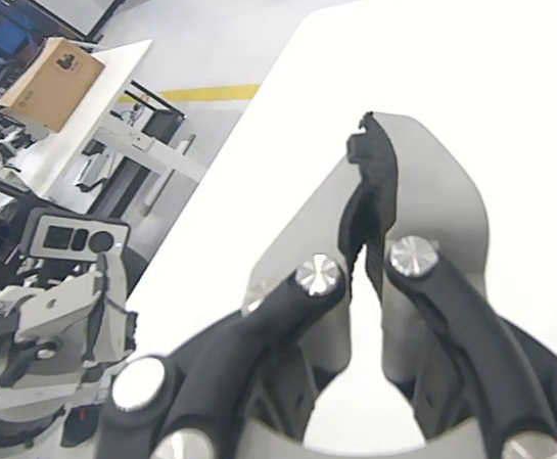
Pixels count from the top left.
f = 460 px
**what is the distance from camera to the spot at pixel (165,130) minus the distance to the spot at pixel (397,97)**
2.30 m

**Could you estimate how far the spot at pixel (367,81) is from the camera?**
0.55 m

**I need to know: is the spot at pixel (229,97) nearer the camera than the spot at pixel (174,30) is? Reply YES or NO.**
YES

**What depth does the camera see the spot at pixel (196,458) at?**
0.07 m

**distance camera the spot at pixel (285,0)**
2.54 m

